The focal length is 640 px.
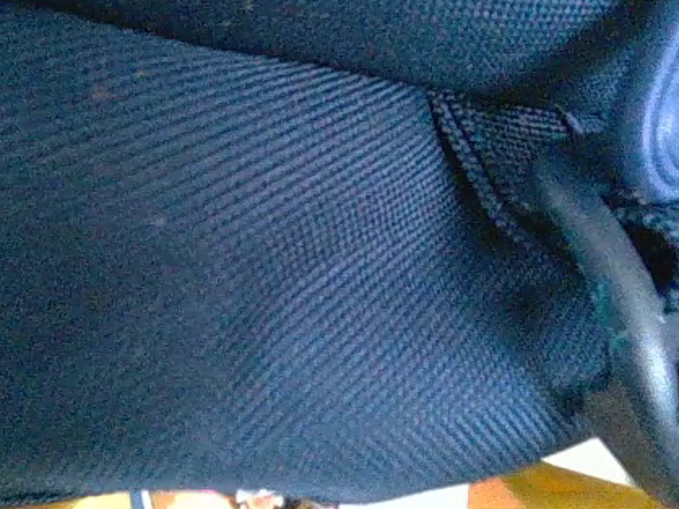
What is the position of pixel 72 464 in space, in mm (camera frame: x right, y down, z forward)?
(-25, 20, 58)

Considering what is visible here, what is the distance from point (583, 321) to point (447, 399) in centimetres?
1.7

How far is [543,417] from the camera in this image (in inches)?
2.68

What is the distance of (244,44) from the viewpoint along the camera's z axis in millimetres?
62

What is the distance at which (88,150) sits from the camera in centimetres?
5.5

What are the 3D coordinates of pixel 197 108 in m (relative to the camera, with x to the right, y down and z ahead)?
(-0.014, -0.014, 0.060)

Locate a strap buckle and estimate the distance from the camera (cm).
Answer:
[676,365], 6.4 cm

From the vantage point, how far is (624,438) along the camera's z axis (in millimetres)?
66

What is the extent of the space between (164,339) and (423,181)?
3.2cm

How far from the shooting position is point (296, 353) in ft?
0.205

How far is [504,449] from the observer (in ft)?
0.222

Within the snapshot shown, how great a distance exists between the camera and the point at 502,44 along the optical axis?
68 mm

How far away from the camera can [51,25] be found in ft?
0.186
